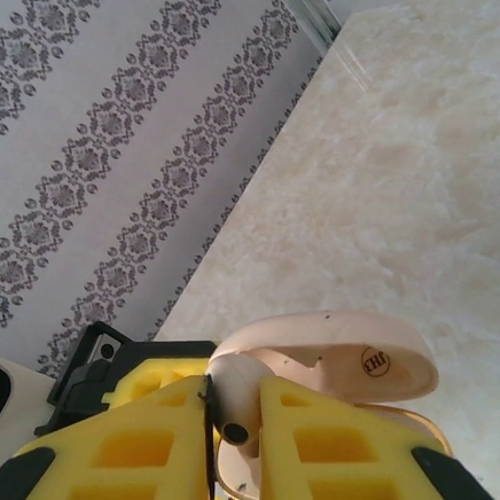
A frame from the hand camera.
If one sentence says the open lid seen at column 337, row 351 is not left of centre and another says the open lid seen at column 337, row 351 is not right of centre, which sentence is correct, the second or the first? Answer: the first
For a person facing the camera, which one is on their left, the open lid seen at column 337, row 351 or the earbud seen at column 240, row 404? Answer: the open lid
